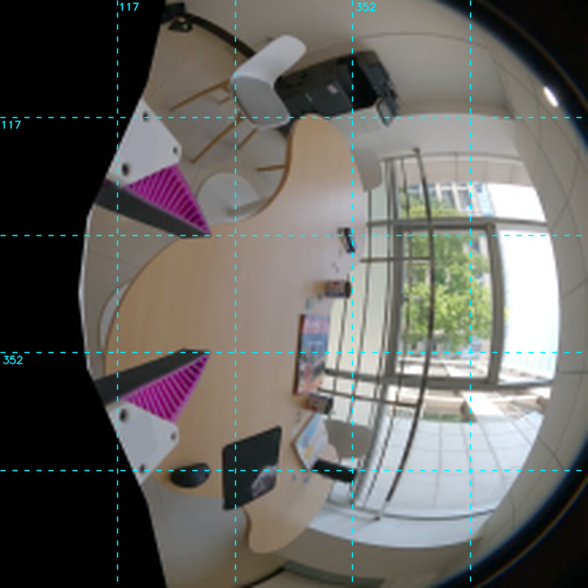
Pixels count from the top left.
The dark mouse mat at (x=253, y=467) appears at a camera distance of 571 millimetres.
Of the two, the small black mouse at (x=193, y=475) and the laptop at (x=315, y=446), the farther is the laptop.
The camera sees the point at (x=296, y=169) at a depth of 748 millimetres.
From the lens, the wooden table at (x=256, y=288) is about 602 millimetres away.
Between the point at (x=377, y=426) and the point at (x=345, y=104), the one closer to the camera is the point at (x=345, y=104).
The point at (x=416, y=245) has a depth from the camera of 2067 millimetres.
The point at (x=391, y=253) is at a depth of 2157 millimetres.
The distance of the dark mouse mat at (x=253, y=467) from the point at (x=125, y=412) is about 705 millimetres.
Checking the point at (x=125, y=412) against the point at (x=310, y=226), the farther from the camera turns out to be the point at (x=310, y=226).
